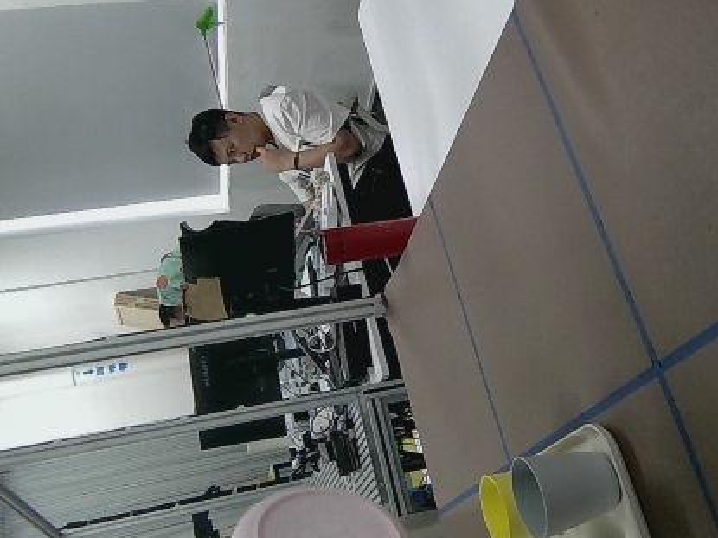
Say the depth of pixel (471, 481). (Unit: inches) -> 47.3
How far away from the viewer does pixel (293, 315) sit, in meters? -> 1.477
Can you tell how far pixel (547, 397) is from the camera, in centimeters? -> 89.4
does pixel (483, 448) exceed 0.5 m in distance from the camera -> Yes
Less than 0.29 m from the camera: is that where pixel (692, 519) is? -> No
